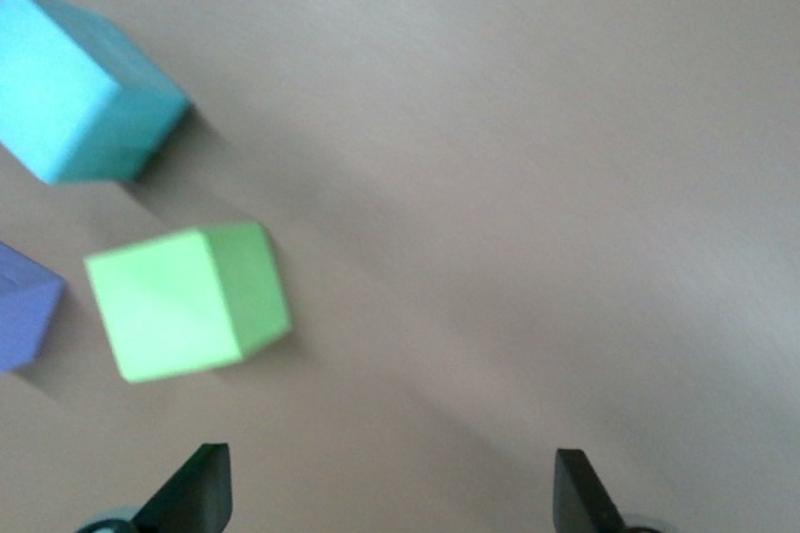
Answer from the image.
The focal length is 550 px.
To increase the gap between the purple block at (14, 293) and the green block at (191, 300) by moving only the purple block at (14, 293), do I sweep it right or left in the image?

Left

If you flipped this picture across its horizontal axis, on which side of the purple block at (14, 293) would the green block at (191, 300) be: right or left?

Right

In an upside-down mirrored copy of this picture, flipped only top to bottom, which half holds the cyan block at (64, 91): left or right?

Left

Someone directly in front of the camera, looking back at it, wants to face the cyan block at (64, 91). Should they turn right or left?

Right

